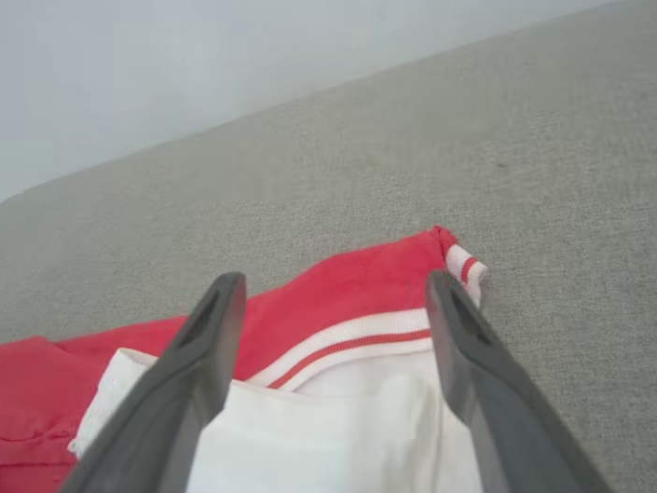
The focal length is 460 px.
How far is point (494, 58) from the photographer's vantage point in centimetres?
29.0

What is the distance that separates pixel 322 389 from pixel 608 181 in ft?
0.481

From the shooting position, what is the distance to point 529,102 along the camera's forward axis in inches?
9.62

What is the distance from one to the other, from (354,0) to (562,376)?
1.482ft

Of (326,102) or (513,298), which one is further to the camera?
(326,102)

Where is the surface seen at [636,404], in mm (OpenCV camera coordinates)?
(95, 49, 137)

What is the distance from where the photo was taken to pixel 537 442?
0.064 m

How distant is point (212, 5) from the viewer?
0.515 metres

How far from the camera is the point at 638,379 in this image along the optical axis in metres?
0.140

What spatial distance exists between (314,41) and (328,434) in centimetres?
47.5

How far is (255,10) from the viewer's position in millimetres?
511

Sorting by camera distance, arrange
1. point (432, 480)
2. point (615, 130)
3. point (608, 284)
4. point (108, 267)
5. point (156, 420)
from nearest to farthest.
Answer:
1. point (156, 420)
2. point (432, 480)
3. point (608, 284)
4. point (615, 130)
5. point (108, 267)

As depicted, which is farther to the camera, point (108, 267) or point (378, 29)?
point (378, 29)

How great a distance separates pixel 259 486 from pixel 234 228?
15.8 centimetres

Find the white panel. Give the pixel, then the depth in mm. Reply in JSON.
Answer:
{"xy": [314, 461], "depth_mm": 155}

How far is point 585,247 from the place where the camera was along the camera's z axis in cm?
17.4

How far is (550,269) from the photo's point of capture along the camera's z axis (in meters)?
0.175

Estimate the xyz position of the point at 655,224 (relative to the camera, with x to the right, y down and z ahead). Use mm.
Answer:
(125, -9, 168)
